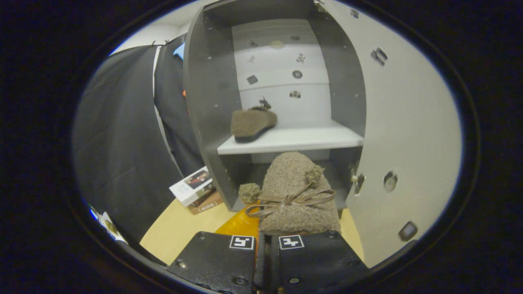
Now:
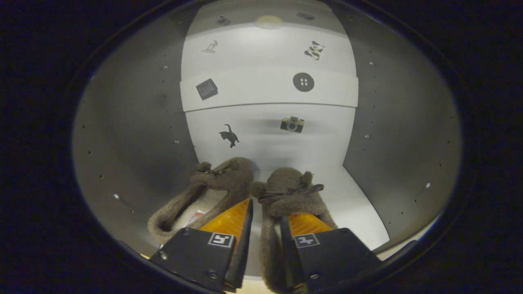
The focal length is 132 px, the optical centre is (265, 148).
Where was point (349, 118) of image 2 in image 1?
[326, 89]
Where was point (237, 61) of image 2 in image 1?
[264, 66]
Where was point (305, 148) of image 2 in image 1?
[304, 107]
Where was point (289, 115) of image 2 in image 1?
[293, 90]
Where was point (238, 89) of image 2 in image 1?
[267, 79]
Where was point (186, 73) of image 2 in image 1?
[240, 72]
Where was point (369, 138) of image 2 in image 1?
[336, 95]
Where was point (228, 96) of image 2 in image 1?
[262, 83]
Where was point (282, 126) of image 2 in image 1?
[290, 95]
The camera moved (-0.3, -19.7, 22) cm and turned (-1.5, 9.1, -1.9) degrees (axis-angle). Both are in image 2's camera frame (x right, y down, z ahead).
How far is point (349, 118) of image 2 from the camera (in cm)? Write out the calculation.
Match in image 1: (326, 89)
Lens distortion: too large to triangulate
Depth by eye ≈ 23.9 cm
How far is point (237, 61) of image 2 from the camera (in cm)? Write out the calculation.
Match in image 1: (264, 66)
Lens distortion: too large to triangulate
Depth by eye ≈ 19.0 cm
